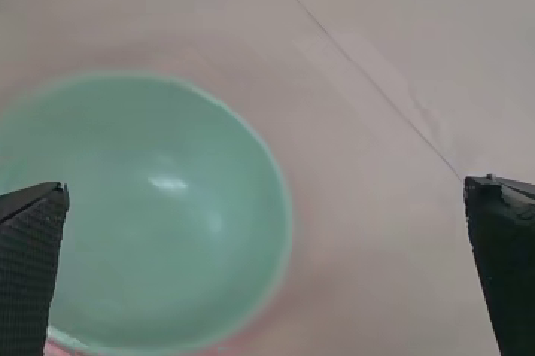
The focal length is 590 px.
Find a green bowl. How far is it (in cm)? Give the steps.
Pixel: (176, 245)
Endpoints: (57, 86), (221, 340)
Size in pixels = √((221 - 57)² + (340 - 86)²) = 302 px
Actual size ≈ 14.6 cm
Depth = focal length · actual size / size in pixels = 590 · 14.6 / 302 = 28.5 cm
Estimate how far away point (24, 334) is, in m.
0.082
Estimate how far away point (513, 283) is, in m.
0.084
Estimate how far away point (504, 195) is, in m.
0.089
